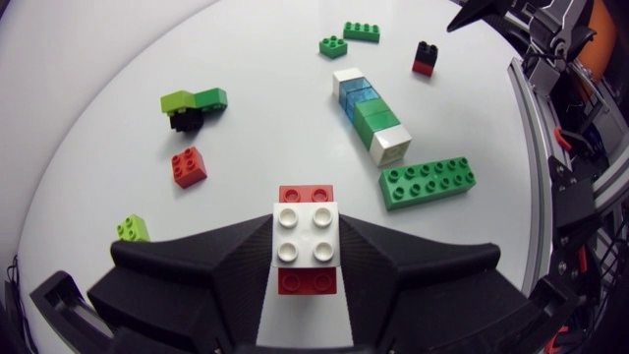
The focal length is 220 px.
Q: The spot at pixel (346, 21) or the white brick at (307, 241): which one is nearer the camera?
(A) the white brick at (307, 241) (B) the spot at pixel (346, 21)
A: A
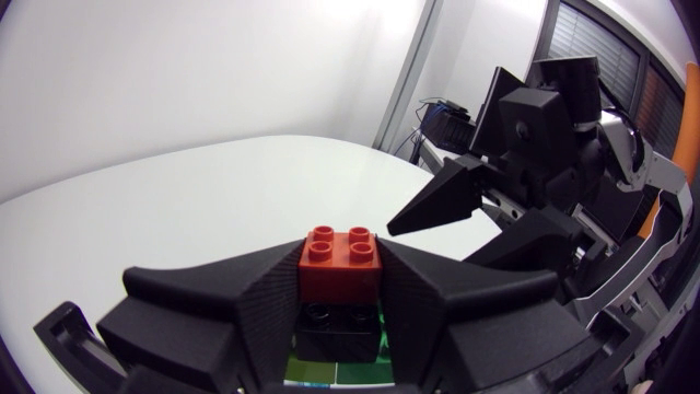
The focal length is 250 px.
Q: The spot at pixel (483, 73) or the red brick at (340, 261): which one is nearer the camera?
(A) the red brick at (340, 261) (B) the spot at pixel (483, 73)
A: A
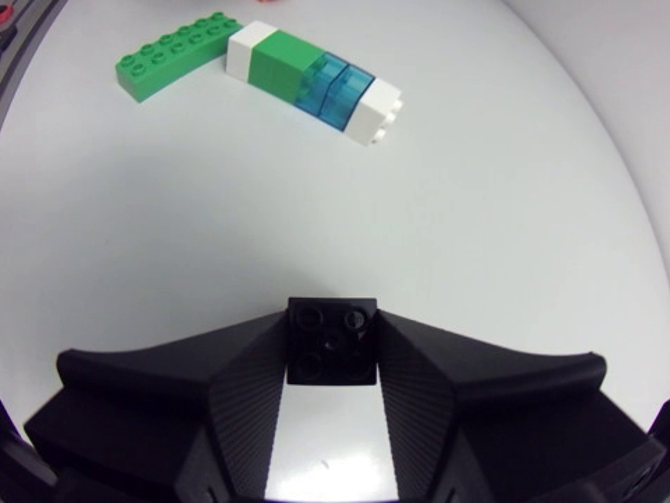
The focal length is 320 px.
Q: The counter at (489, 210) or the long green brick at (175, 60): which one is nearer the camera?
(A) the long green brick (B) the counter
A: A
